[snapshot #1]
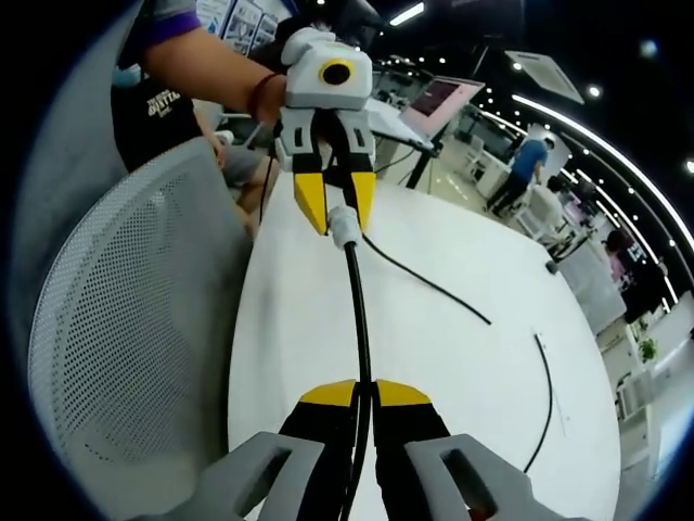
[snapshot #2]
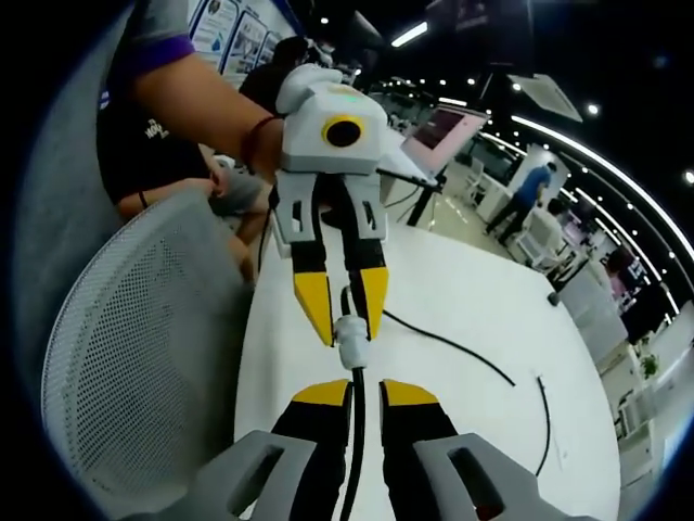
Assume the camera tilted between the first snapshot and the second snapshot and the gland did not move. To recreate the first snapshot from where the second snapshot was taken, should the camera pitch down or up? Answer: Down
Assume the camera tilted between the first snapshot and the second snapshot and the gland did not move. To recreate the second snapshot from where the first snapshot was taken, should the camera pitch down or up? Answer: Up
